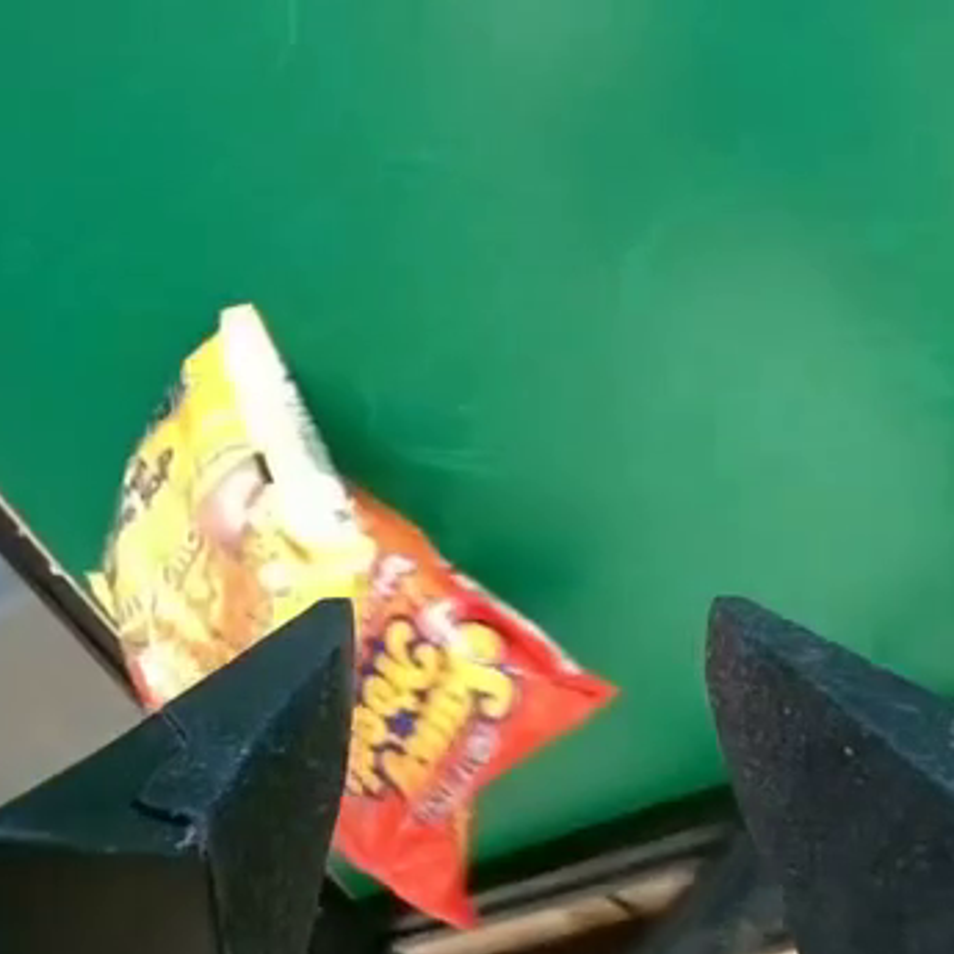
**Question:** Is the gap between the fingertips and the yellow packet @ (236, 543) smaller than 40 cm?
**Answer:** yes

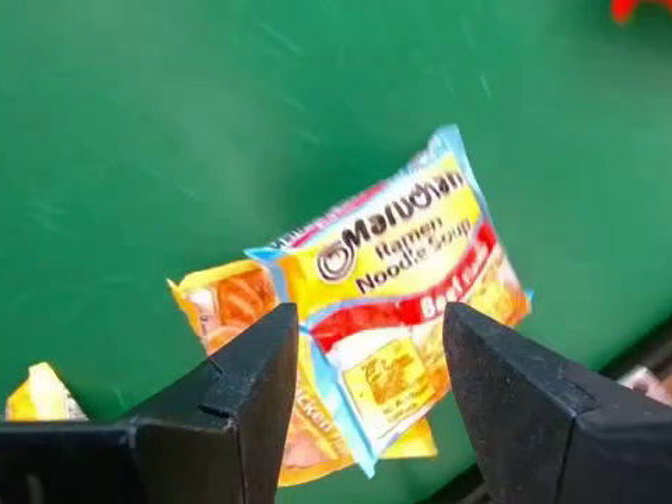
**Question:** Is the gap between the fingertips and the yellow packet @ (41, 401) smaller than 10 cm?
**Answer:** no

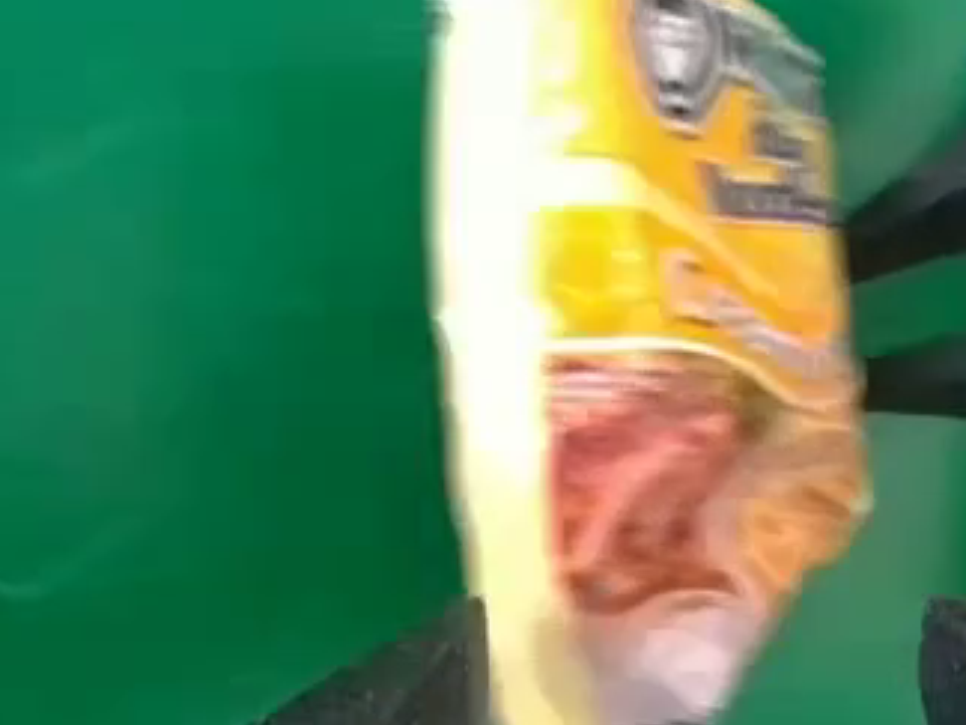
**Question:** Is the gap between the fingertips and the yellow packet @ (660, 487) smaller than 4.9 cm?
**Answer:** yes

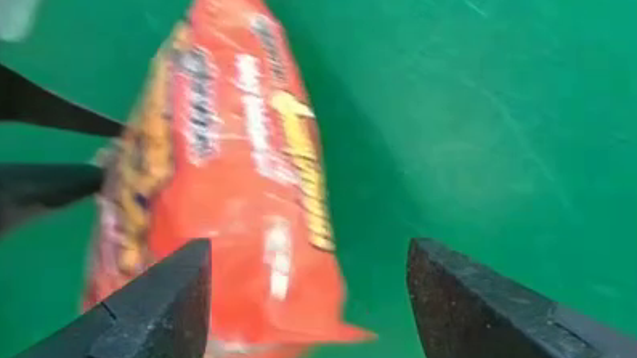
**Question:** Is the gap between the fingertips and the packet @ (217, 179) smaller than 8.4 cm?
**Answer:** yes

